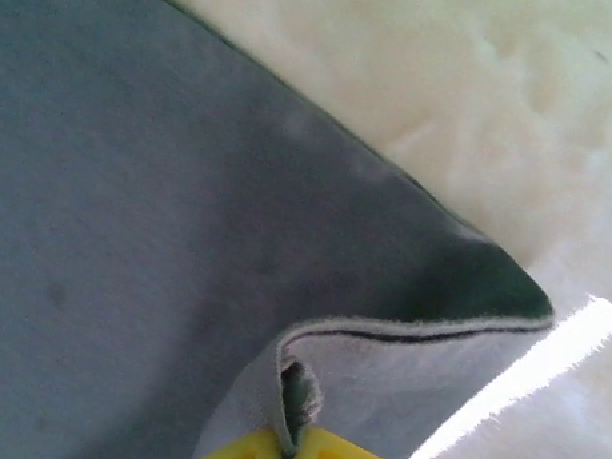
What's the depth to the spot at x=20, y=8?
(A) 0.260 m
(B) 0.106 m
(C) 0.166 m
(D) 0.068 m
Answer: (C) 0.166 m
the depth at the spot at x=168, y=254?
(A) 0.270 m
(B) 0.183 m
Answer: (B) 0.183 m
Relative to the camera, is the spot at x=246, y=86 farther off than the spot at x=595, y=58?
(A) Yes
(B) No
Answer: (A) Yes
Which lies at a shorter distance from the camera: the spot at x=400, y=16 or the spot at x=96, y=115?
(A) the spot at x=96, y=115
(B) the spot at x=400, y=16
Answer: (B) the spot at x=400, y=16
Depth to the spot at x=422, y=138, please.
(A) 0.315 m
(B) 0.218 m
(C) 0.105 m
(D) 0.151 m
Answer: (D) 0.151 m
